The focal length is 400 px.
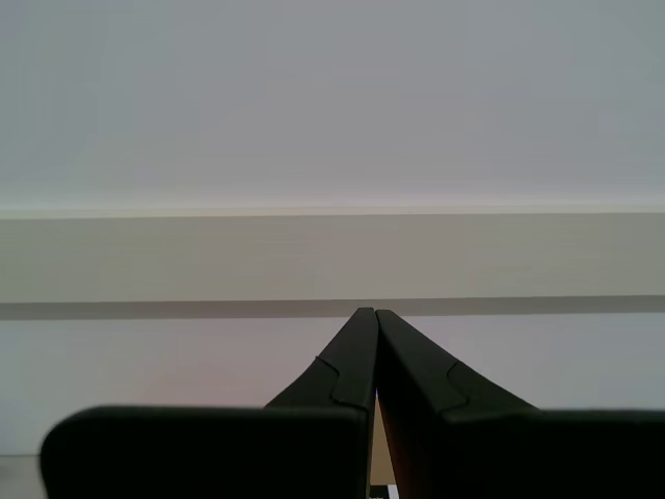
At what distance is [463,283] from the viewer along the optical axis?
476 millimetres

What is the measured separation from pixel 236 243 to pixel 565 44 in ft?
1.352

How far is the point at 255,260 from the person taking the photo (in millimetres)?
470

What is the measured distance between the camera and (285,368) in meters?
0.547

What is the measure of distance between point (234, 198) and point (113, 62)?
18.7cm

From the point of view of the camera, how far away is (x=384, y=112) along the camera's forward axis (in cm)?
43.7

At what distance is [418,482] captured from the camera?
0.068 meters

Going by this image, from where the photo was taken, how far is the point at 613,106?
0.433 metres

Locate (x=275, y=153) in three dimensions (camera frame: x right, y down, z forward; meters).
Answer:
(-0.072, -0.110, 0.453)

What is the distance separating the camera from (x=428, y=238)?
0.454 metres

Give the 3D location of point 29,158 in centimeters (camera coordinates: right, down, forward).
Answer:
(-35.7, -10.7, 45.8)

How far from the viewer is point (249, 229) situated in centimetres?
45.7

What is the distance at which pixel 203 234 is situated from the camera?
1.508 ft

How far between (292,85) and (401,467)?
41.9cm

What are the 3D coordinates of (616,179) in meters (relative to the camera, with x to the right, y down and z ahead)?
(0.318, -0.083, 0.458)

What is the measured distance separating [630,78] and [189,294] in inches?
21.78

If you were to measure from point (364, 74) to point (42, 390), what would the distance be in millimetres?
623

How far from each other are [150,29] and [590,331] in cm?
62.7
